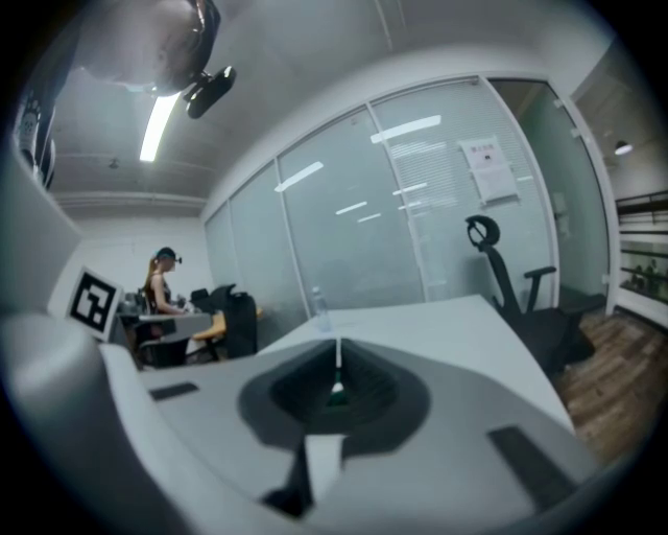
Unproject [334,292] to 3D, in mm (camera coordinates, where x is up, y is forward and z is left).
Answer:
(-248, 1372, 26)

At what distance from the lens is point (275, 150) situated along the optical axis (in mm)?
1526

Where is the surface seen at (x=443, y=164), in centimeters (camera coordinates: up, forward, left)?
(69.9, 87.0, -74.1)

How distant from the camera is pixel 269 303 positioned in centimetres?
179.8

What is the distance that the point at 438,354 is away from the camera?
38.3cm

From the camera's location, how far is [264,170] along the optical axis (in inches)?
63.24

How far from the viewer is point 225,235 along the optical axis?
2.123 meters

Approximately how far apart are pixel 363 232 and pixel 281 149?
1.320 metres

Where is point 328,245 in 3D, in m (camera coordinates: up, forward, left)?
(0.165, 1.344, 0.080)

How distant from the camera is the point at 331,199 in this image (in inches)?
50.38

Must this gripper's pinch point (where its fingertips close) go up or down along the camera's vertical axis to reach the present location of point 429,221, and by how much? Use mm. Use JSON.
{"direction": "up", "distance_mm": 350}

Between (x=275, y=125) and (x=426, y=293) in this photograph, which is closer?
(x=426, y=293)

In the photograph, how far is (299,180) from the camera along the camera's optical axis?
1404mm

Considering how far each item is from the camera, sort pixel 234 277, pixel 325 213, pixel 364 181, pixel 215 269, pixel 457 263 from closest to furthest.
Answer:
pixel 457 263 → pixel 364 181 → pixel 325 213 → pixel 234 277 → pixel 215 269

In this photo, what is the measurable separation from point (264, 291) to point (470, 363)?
77.12 inches

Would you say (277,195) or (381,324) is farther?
(277,195)

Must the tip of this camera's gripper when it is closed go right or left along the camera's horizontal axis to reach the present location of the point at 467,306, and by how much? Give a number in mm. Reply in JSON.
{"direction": "right", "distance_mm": 597}

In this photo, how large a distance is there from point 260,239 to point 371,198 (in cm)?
133.3

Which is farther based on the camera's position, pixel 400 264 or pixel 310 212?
pixel 310 212

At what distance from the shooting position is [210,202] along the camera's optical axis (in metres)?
2.359

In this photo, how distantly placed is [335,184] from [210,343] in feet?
6.504

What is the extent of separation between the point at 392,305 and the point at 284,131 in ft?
7.036

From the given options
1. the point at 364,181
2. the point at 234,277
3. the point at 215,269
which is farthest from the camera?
the point at 215,269

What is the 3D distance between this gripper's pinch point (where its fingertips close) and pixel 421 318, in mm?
688

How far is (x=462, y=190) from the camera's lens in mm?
842

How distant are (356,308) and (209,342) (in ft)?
5.067

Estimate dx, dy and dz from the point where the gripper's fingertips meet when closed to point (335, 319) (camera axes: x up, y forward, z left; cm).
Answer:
(-27.8, 80.5, 0.5)
